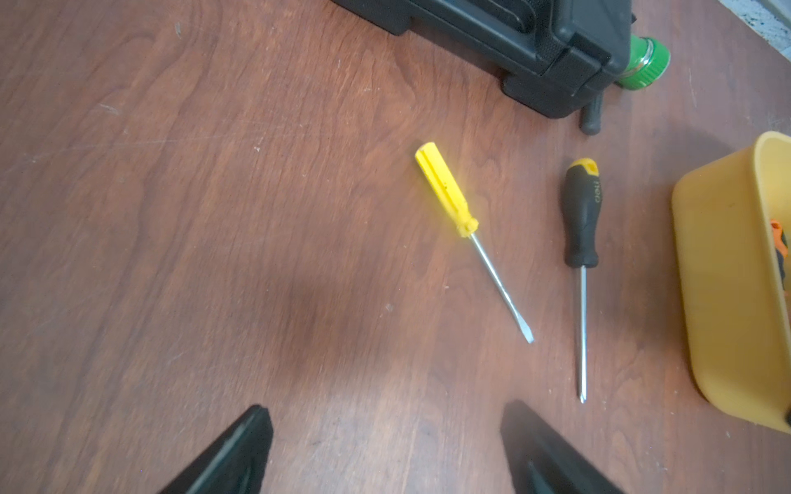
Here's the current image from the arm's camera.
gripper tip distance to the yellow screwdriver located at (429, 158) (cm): 16
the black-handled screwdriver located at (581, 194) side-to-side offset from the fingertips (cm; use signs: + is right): 16
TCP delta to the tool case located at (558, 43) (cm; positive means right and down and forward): [12, -12, 18]
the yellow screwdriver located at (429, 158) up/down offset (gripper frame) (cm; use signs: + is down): -5
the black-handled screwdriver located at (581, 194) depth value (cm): 23
